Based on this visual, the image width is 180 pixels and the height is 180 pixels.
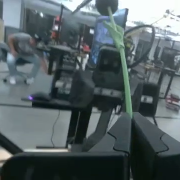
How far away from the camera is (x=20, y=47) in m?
3.564

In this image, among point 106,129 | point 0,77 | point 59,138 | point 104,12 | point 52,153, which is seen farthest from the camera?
point 0,77

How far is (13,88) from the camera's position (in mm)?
3457

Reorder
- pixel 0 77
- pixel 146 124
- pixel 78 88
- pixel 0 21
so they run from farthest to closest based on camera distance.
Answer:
pixel 0 21, pixel 0 77, pixel 78 88, pixel 146 124

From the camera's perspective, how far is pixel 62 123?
101.36 inches

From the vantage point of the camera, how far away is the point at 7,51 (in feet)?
12.263

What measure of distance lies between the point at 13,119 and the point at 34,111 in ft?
1.172

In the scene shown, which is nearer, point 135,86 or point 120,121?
point 120,121

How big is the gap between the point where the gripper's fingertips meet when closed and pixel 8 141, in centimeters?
47.6

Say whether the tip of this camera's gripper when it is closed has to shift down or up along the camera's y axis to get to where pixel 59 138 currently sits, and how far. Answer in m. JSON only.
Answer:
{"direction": "down", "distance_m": 0.620}

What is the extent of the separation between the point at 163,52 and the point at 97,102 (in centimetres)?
481.8

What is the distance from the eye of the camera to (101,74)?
29.5 cm

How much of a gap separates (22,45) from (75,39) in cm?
107.7

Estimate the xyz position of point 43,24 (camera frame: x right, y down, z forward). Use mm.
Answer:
(-1095, -1576, 4129)

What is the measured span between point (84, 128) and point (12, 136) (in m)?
1.330

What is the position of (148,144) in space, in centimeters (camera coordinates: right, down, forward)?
(2.4, 2.2, 6.4)

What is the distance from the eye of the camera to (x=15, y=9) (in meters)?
4.336

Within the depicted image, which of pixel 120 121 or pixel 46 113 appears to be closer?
pixel 120 121

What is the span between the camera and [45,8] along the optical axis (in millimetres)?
3977

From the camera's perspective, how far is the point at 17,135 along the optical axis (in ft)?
7.008

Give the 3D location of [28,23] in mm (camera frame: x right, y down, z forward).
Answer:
(-1469, -1616, 4220)

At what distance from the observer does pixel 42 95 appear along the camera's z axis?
1033 millimetres

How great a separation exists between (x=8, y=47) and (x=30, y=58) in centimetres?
46.1

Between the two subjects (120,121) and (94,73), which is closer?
(120,121)

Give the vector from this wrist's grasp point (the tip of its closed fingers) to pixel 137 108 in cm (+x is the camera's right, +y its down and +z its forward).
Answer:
(5.1, 1.2, 15.4)

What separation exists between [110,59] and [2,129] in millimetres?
2293

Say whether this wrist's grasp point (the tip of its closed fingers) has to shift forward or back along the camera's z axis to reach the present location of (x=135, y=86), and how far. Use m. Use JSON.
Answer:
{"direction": "forward", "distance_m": 0.147}
